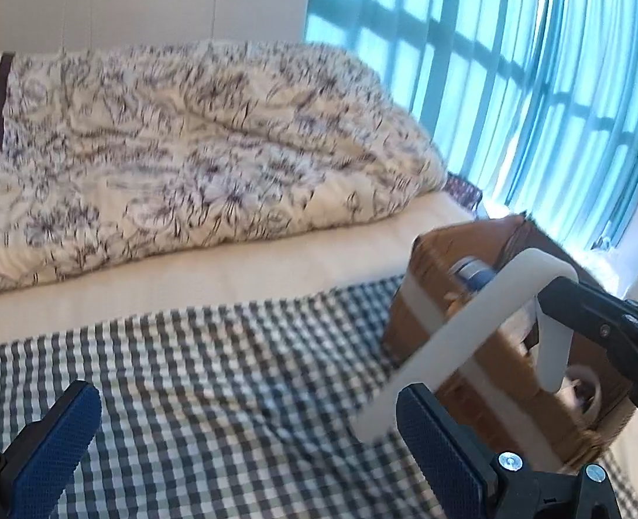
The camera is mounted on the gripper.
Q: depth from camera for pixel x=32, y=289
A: Pixel x=32, y=289 sits 37.9 centimeters from the camera.
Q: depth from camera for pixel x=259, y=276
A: Pixel x=259, y=276 sits 47.7 centimeters from the camera.
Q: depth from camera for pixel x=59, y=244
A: Pixel x=59, y=244 sits 38.0 centimeters from the camera.
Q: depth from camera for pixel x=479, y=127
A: Pixel x=479, y=127 sits 187.1 centimeters from the camera.
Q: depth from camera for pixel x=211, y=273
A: Pixel x=211, y=273 sits 46.9 centimeters from the camera.
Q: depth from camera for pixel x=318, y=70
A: Pixel x=318, y=70 sits 71.8 centimeters from the camera.
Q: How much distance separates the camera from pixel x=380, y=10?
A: The z-distance from the camera to pixel x=380, y=10 is 122.1 centimeters.
